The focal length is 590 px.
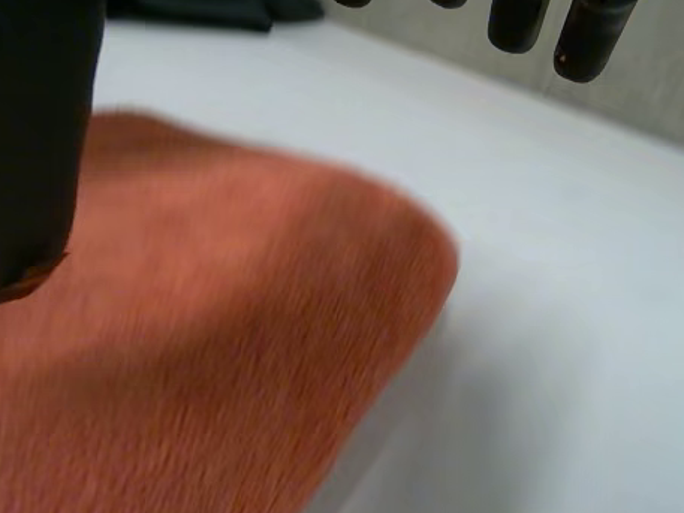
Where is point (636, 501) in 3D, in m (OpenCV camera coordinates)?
(0.101, 0.083, 0.208)

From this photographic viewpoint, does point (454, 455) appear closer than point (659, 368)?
Yes

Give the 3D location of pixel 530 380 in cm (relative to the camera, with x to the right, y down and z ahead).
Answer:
(7.8, 5.1, 24.8)

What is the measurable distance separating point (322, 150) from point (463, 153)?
118mm

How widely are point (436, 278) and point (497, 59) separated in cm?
52.8

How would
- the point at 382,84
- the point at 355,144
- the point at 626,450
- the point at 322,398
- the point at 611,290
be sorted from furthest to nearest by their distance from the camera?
1. the point at 382,84
2. the point at 355,144
3. the point at 611,290
4. the point at 626,450
5. the point at 322,398

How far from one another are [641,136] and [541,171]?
23.0cm

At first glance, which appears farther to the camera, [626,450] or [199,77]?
[199,77]

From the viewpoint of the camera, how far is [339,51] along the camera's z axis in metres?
0.651

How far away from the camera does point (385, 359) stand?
209mm

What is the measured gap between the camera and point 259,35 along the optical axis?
0.637m

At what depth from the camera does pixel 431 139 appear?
464 millimetres

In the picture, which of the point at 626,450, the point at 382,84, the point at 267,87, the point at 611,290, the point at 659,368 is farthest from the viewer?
the point at 382,84

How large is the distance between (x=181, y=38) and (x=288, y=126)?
21.8 centimetres

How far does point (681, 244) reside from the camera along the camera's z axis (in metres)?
0.392

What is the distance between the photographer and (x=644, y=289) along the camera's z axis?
0.330 m

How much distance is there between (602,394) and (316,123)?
0.917 feet

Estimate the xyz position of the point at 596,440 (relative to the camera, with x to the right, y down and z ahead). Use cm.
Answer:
(9.5, 6.9, 22.7)

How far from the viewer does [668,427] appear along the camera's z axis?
0.241m

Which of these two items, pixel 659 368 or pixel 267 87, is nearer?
pixel 659 368

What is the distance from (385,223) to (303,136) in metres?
0.199

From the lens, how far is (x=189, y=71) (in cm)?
48.6

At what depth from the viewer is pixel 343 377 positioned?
0.198 meters
